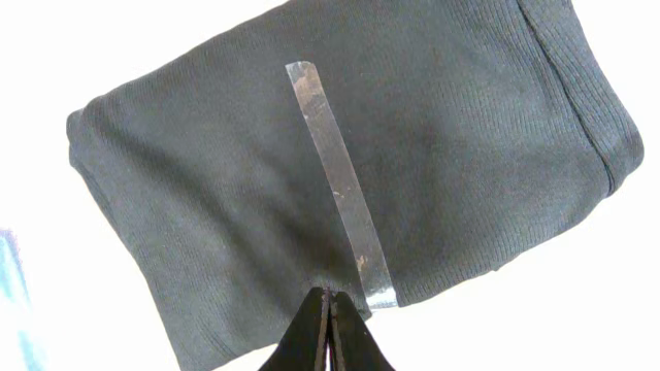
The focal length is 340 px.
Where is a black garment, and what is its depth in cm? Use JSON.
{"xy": [489, 132], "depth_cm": 14.8}
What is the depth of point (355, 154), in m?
0.17
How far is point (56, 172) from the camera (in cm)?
22.3
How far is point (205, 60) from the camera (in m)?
0.17
